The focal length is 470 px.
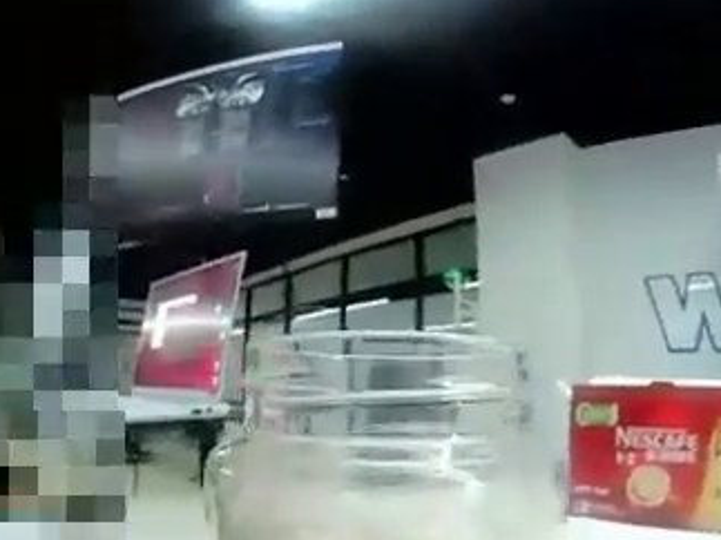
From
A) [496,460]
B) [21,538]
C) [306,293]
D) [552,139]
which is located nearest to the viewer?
[496,460]

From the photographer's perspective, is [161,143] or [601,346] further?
[601,346]

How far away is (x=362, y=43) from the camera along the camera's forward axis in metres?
2.275

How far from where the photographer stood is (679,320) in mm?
2205

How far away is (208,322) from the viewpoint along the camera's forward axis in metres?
0.751

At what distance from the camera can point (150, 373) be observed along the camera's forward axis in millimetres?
831

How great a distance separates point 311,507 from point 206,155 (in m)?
0.825

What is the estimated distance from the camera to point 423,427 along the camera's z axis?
0.067 metres

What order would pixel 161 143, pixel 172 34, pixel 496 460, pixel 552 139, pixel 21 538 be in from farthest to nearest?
pixel 552 139, pixel 172 34, pixel 161 143, pixel 21 538, pixel 496 460

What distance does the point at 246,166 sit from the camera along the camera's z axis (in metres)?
0.779

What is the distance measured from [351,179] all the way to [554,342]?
78.38 inches

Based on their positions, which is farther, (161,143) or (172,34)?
(172,34)

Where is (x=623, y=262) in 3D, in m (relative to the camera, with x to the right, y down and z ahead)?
(1.549, -0.120, 2.521)

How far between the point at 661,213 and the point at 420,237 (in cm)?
227.1

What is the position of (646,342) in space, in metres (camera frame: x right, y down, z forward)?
(1.621, 0.334, 2.326)

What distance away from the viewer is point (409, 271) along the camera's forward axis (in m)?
4.329

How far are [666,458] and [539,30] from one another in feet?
7.288

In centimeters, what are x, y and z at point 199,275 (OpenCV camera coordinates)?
(-29.0, 0.1, 82.7)

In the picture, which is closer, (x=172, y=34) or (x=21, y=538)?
(x=21, y=538)

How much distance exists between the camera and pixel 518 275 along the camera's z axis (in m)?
2.787

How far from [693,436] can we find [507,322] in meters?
2.424

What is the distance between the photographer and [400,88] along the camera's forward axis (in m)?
2.619

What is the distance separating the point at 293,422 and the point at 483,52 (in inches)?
101.44
